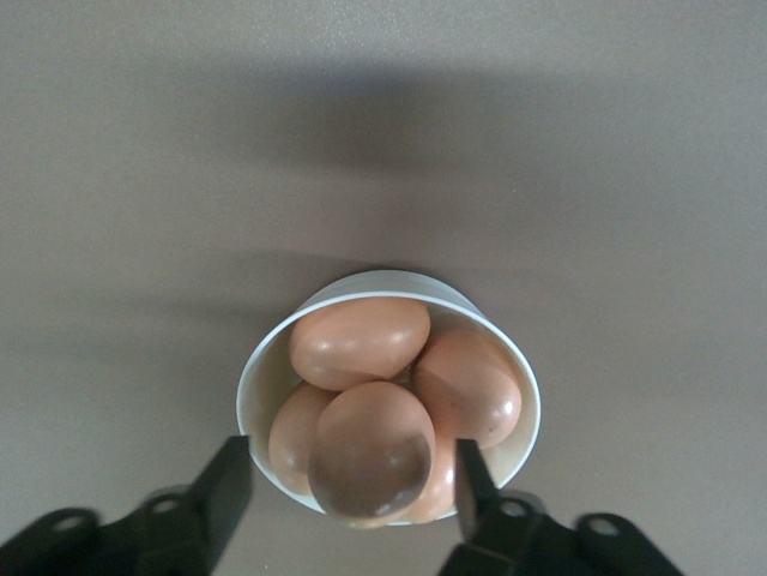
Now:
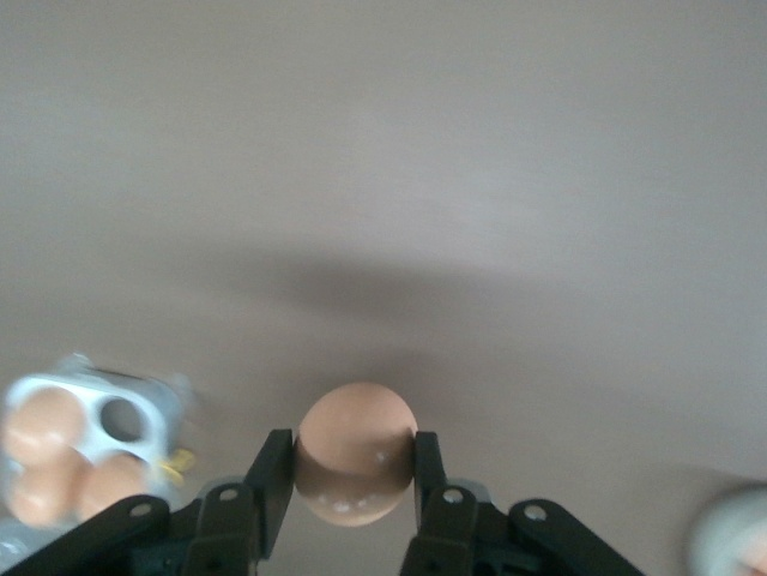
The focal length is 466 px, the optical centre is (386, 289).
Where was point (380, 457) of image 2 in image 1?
moved
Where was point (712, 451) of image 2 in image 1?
[261, 223]
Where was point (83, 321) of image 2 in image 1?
out of view
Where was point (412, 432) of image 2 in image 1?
on the gripper
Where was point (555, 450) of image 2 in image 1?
[34, 246]
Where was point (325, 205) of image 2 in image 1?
out of view
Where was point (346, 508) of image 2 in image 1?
moved
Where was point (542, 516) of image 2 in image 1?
on the gripper
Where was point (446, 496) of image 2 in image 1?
on the gripper
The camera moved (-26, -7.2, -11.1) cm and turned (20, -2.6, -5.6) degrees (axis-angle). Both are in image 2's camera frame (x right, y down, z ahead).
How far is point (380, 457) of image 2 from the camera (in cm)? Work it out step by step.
Match in image 1: it moved, so can't triangulate
Estimated depth: about 14.6 cm
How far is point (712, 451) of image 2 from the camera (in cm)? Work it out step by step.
Match in image 1: (261, 223)
Lens distortion: small
Corrected for the turn = (261, 223) rotated by (-20, 2.6, 5.6) degrees = (282, 376)
Parallax in x = 282 - 712 = -430 px
Pixels from centre = 282 - 386 = -104 px
Depth = (focal length * move right - pixels from centre * move ahead) / parallax = (466 * (-26) - (-104) * (-11.1)) / (-430) = (-12116 - 1154.4) / (-430) = -13270.4 / (-430) = 30.9 cm
